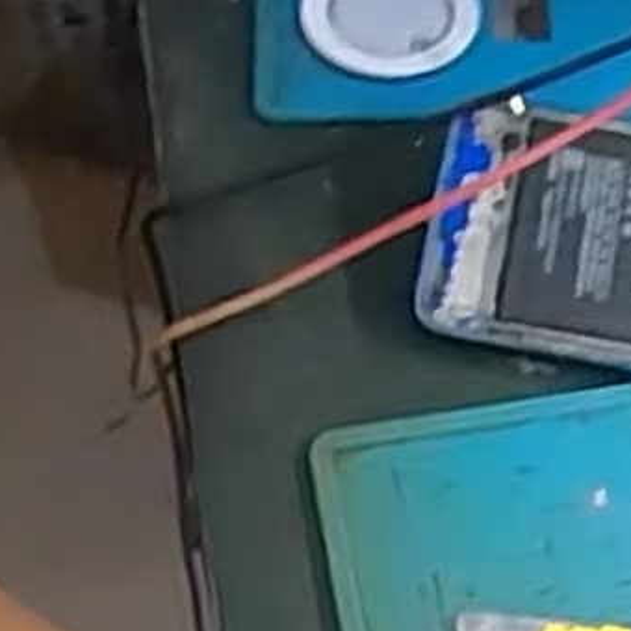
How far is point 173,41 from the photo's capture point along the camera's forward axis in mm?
478

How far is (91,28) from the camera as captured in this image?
1.29 meters

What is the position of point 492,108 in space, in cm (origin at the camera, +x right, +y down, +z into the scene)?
(5.1, -5.9, 41.8)

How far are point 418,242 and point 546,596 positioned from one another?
0.10 meters

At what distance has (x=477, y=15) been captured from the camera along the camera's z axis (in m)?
0.47

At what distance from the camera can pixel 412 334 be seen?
1.339ft

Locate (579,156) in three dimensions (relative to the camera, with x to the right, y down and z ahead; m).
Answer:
(0.075, -0.045, 0.412)

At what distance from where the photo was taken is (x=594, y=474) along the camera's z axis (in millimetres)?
381

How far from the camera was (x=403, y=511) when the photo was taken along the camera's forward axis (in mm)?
379

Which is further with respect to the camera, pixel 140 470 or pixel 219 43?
pixel 140 470

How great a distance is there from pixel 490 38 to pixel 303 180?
88 millimetres

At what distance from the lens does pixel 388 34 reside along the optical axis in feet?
1.55

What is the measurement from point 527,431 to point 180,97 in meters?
0.16

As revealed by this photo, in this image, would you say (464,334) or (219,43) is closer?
(464,334)

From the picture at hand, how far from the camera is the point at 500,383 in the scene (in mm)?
399

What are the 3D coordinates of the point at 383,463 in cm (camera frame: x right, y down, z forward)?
(1.8, 3.9, 38.5)

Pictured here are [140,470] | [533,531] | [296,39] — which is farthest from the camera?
[140,470]

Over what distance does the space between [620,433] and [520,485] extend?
0.03 m

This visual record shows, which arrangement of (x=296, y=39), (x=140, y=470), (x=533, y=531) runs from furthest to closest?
(x=140, y=470)
(x=296, y=39)
(x=533, y=531)

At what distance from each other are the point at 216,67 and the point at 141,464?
0.85 m

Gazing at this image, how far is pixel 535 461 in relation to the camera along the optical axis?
0.38 meters

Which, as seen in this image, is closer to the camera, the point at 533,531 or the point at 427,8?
the point at 533,531
